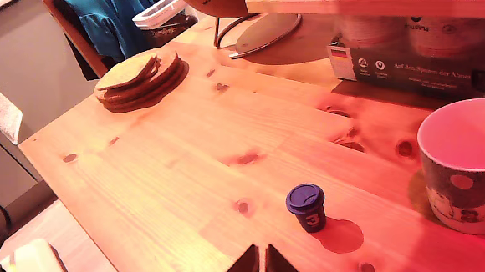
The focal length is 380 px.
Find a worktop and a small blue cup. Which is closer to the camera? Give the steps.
Worktop: at (192, 167), depth: about 53.0 cm
Small blue cup: at (306, 208), depth: about 34.7 cm
Depths: 34.7 < 53.0
Closer: small blue cup
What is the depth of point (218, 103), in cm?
63.8
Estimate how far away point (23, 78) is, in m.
1.80
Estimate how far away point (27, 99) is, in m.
1.83
